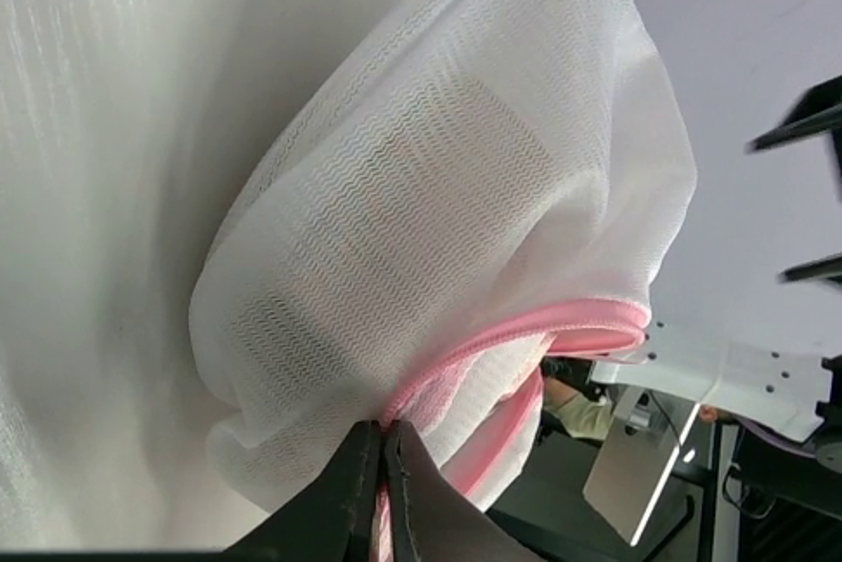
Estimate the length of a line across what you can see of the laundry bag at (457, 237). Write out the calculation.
True size ~ 14.9 cm
Edges: (231, 483), (646, 34)
Apparent size = sqrt((646 - 231)**2 + (483 - 34)**2) = 611 px
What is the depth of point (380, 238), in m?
0.136
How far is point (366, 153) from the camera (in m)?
0.132
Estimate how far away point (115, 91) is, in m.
0.101
